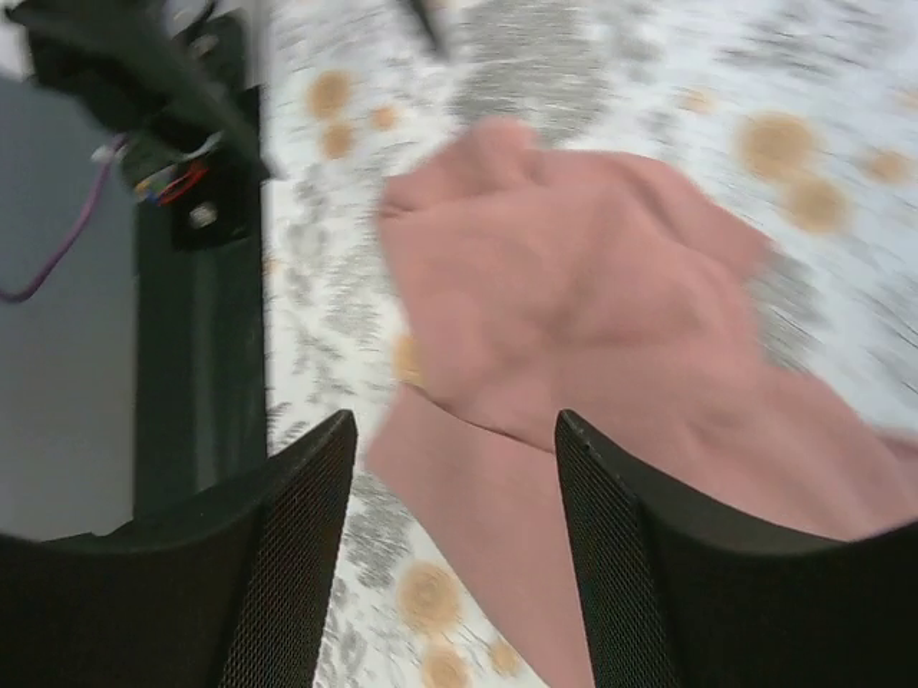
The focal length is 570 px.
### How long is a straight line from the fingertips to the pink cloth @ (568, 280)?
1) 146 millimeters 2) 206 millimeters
1)

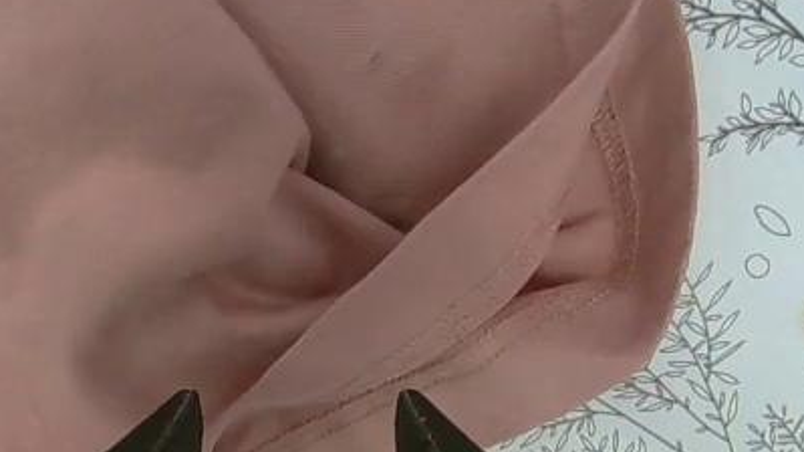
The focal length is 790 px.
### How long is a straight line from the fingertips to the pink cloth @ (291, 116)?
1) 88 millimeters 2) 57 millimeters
2)

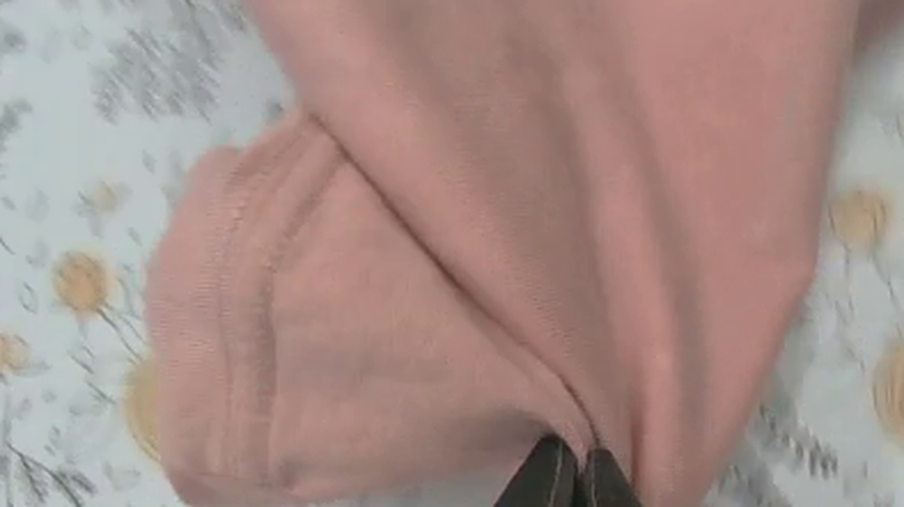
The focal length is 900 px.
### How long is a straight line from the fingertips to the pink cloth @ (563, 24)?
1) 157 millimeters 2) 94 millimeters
2)

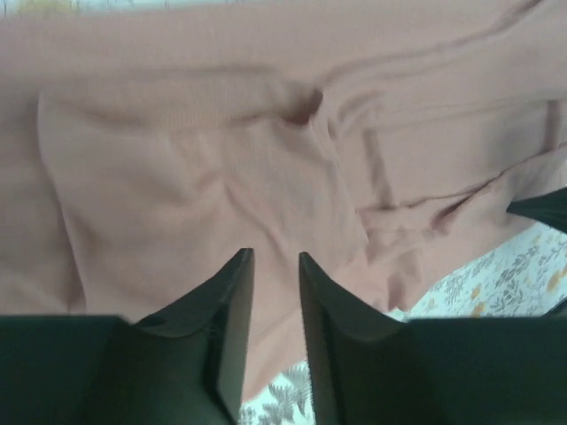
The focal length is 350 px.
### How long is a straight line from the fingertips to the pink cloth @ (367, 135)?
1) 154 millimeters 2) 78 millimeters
1)

